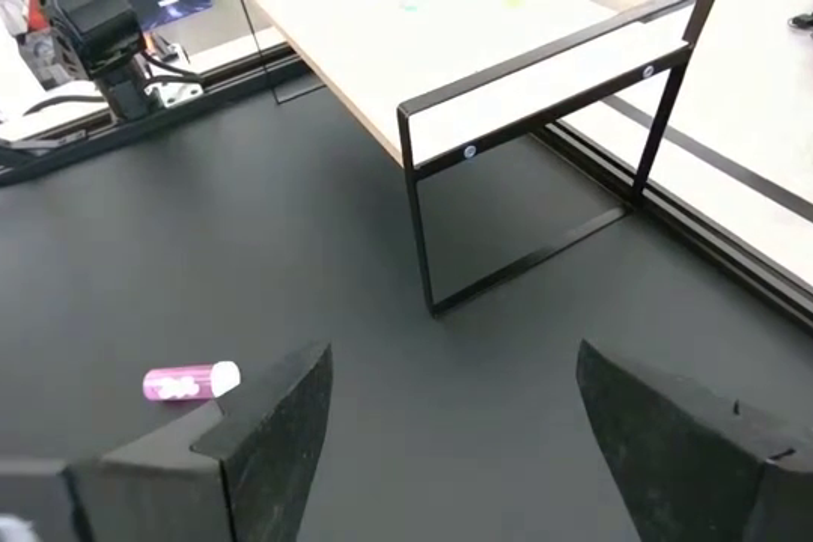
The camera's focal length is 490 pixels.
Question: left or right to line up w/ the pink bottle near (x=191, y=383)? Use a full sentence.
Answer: Compared with the jaws, the pink bottle near (x=191, y=383) is off to the left.

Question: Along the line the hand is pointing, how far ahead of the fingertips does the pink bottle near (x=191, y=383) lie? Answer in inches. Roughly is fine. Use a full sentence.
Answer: In the gripper's forward direction, the gap from the tips to the pink bottle near (x=191, y=383) measures 8 inches.

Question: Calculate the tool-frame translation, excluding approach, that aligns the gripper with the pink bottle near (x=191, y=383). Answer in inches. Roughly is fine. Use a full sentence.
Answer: To line the gripper up with the pink bottle near (x=191, y=383) in its own frame, it should move 6 inches to the left and 5 inches down.

